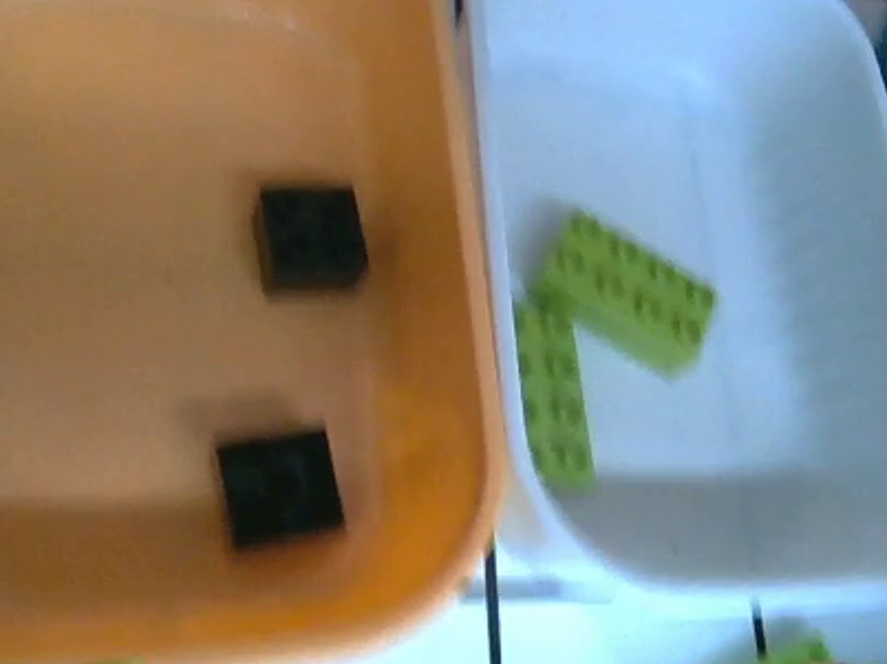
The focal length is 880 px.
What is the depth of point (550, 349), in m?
0.30
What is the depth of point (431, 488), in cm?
25.4
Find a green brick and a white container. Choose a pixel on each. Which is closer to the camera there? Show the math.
Green brick: pixel (629, 294), depth: about 30.9 cm
White container: pixel (674, 84), depth: about 37.2 cm
Comparison: 30.9 < 37.2
Closer: green brick
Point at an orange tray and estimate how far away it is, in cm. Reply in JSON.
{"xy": [76, 49], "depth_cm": 29.2}
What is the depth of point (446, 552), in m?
0.22
